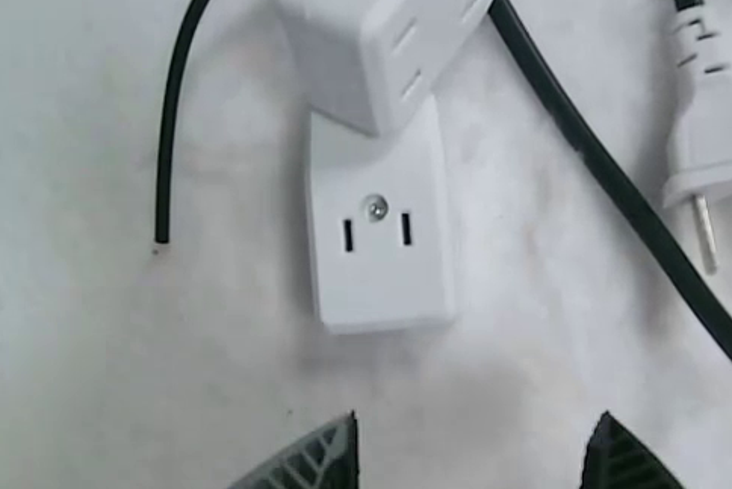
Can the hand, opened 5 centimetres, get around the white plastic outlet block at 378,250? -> yes
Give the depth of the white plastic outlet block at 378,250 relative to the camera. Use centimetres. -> 13.6 centimetres
